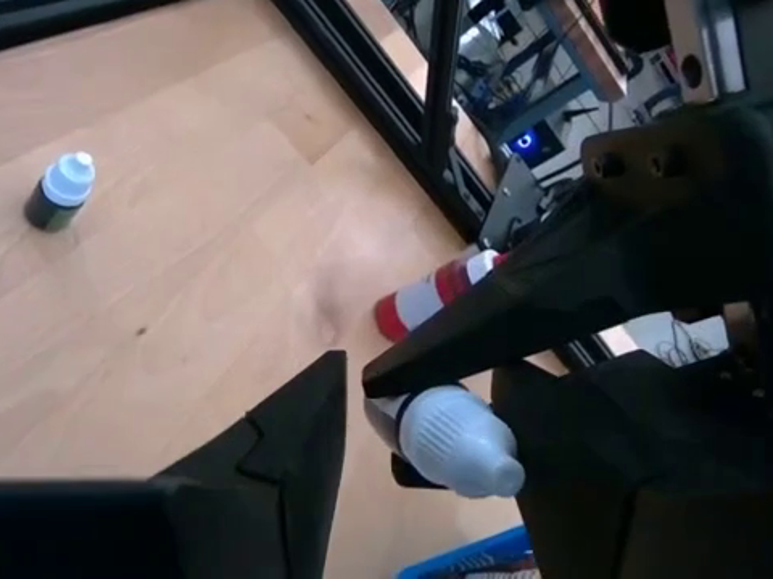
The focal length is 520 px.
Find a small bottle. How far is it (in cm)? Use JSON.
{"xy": [462, 443], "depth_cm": 10.1}
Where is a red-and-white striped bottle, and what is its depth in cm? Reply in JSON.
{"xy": [425, 298], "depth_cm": 34.6}
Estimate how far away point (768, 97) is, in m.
0.098
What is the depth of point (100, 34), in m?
0.301
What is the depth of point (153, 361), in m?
0.247
